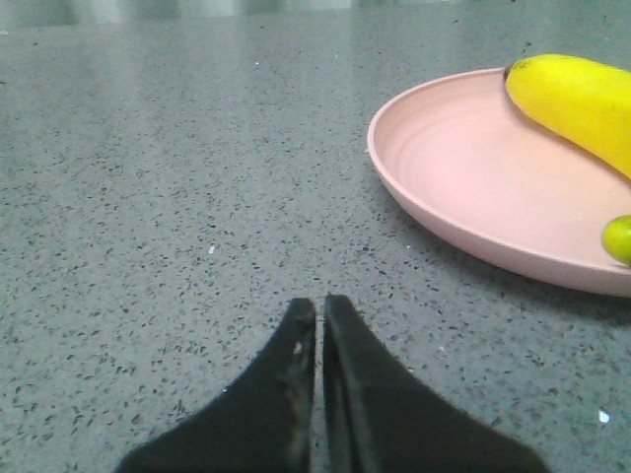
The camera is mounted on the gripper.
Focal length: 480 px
- Left of the end effector or right of it, where's the banana at column 582, row 99?
A: right B: left
- A
- fingertips—the pink plate at column 463, row 168 distance?
A: 264 mm B: 121 mm C: 179 mm
- C
- Ignoring left-right and up-down, how far ahead of the fingers along the approach axis is the banana at column 582, row 99?
A: 289 mm B: 157 mm
- B
